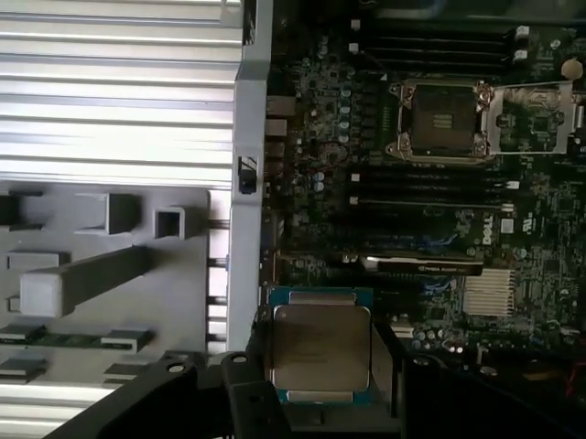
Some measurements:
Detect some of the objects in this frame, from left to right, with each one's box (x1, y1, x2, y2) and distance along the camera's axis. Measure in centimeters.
1. green computer motherboard: [262, 20, 586, 357]; 33.7 cm
2. metal CPU socket: [271, 305, 371, 402]; 15.8 cm
3. metal CPU socket: [386, 80, 493, 165]; 33.3 cm
4. silver heatsink: [463, 269, 515, 316]; 33.8 cm

